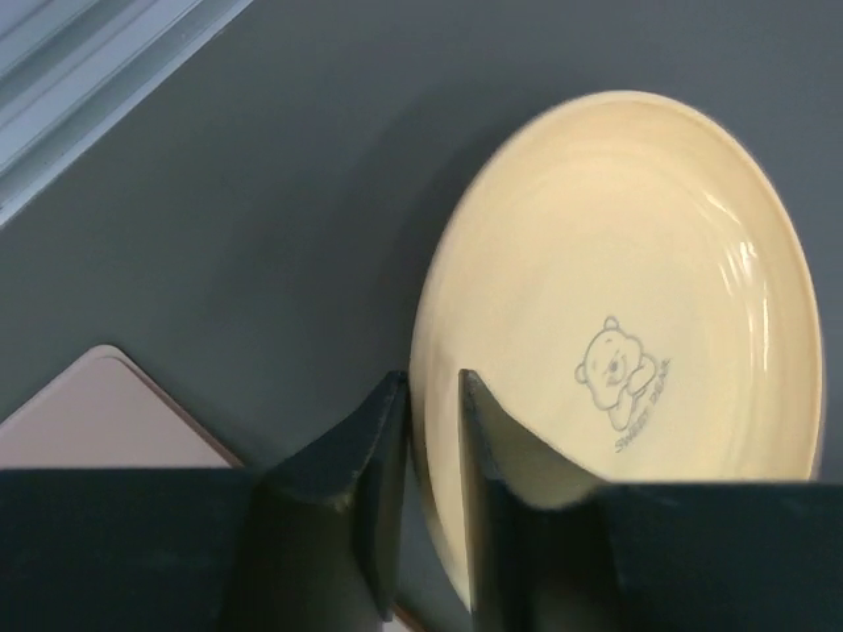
Operator: What is the Euclidean distance from the gripper fingertips to the plate located at <619, 279>?
(a) 3.5 inches
(b) 2.1 inches
Robot: (a) 3.5 inches
